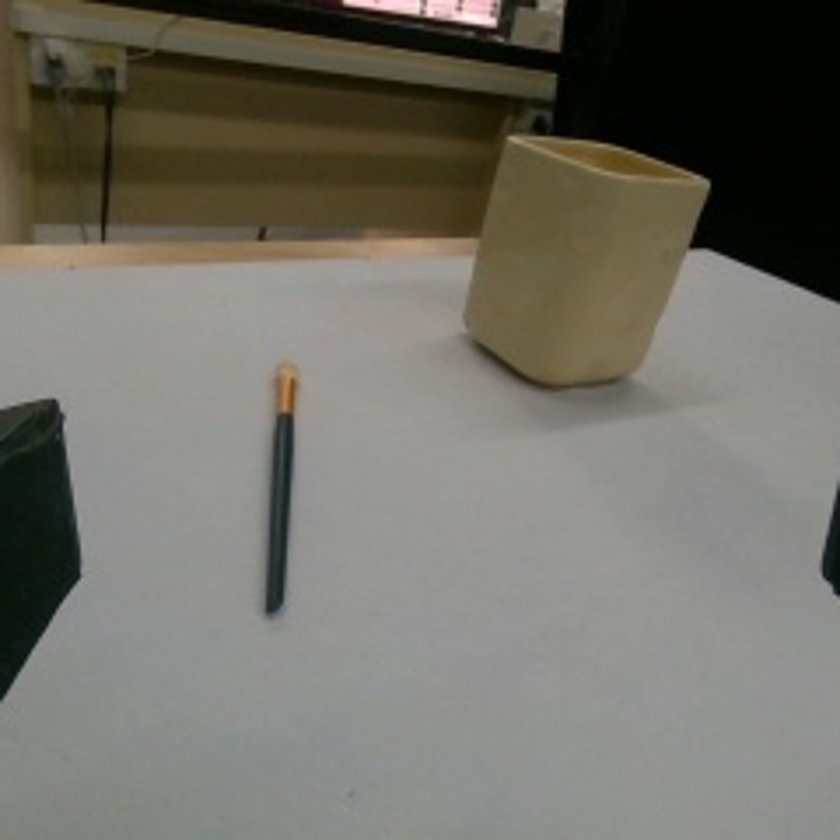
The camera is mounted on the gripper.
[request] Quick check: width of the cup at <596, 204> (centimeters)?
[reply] Roughly 9.7 centimeters
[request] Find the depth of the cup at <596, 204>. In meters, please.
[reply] Roughly 0.342 meters
